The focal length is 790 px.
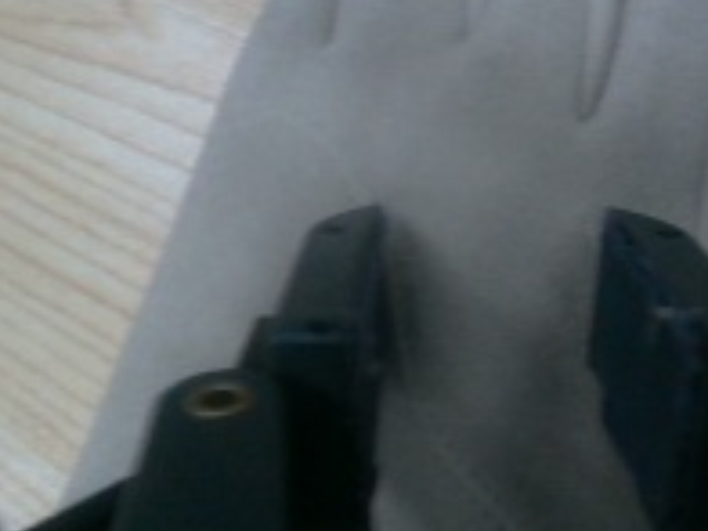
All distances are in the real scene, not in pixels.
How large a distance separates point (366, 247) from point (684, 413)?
1.40 inches

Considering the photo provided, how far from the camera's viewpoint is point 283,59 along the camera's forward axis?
4.38 inches

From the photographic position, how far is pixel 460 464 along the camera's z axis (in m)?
0.084

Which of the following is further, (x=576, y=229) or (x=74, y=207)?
(x=74, y=207)

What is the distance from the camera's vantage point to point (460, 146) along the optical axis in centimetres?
9.8

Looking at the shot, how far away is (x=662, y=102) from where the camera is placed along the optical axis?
3.81 inches

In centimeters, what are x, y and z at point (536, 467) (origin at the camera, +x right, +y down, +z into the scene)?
(2.0, 2.2, 8.3)

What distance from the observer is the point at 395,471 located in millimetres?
85

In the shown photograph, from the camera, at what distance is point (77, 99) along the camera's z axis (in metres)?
0.141

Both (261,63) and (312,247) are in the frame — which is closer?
(312,247)

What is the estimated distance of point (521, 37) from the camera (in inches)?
4.04

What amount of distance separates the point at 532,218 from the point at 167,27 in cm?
8.5

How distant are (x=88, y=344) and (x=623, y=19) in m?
0.091

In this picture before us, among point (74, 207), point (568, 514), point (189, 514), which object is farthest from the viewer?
point (74, 207)

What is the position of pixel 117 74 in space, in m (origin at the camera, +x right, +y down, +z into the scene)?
(-0.042, -0.034, 0.142)

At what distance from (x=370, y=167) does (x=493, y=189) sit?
0.016 m

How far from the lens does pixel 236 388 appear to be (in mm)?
68

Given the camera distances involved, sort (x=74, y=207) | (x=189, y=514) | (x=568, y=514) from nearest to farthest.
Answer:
(x=189, y=514) → (x=568, y=514) → (x=74, y=207)

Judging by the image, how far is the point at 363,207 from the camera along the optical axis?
9.6 centimetres

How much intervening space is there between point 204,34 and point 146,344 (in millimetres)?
61

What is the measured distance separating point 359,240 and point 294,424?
2.3cm

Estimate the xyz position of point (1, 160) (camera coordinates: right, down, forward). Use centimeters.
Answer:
(-6.0, -1.8, 13.8)
